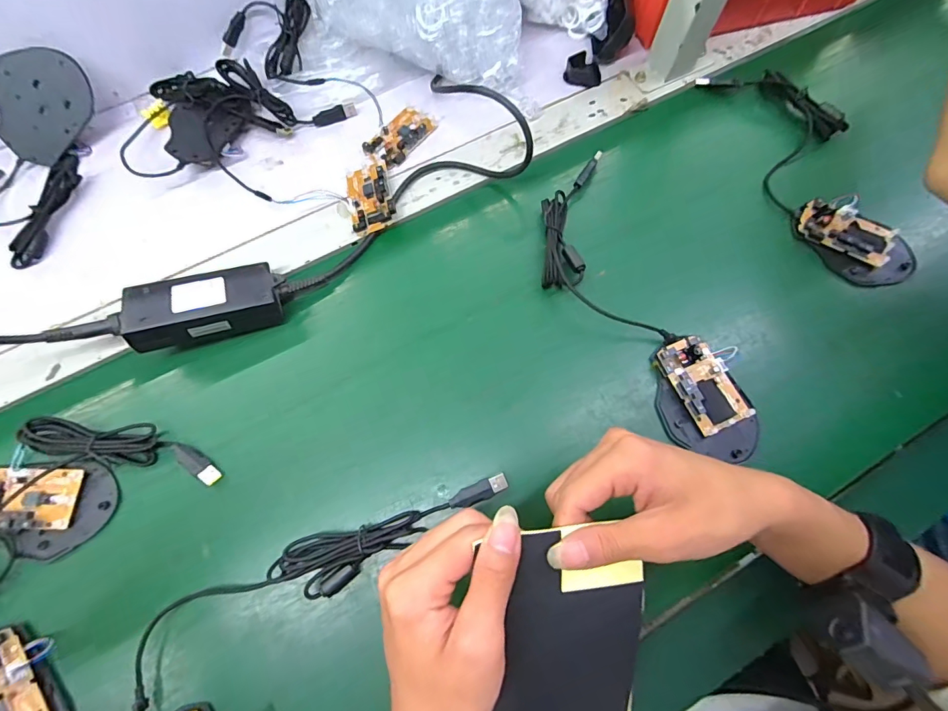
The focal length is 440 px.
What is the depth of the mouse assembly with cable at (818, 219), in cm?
44.0
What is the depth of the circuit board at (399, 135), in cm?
46.2
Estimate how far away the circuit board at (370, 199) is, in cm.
42.9
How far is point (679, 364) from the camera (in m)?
0.38
